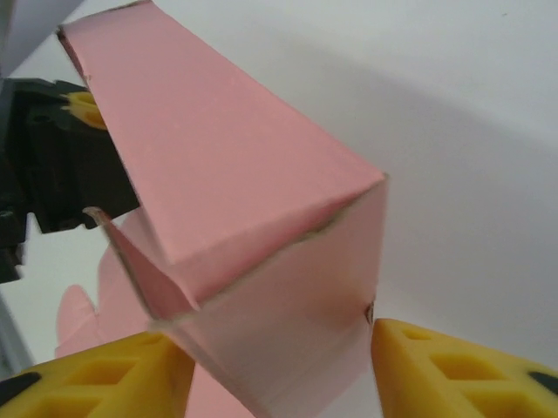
quick check: the spot at pixel (295, 188) or the spot at pixel (509, 181) closer to cam?
=> the spot at pixel (295, 188)
What's the camera depth reading for the spot at pixel (93, 380)?
=> about 2.8 inches
Which of these two is further from the camera: the spot at pixel (133, 139), the spot at pixel (15, 340)?
=> the spot at pixel (15, 340)
In this picture, how far from the camera is the spot at pixel (118, 354)?
=> about 2.8 inches
Judge whether the spot at pixel (527, 97) lies more than 20 inches away from the camera. Answer yes or no.
=> no
What's the length of the vector from the spot at pixel (93, 380) to the spot at pixel (509, 181)?
=> about 10.1 inches
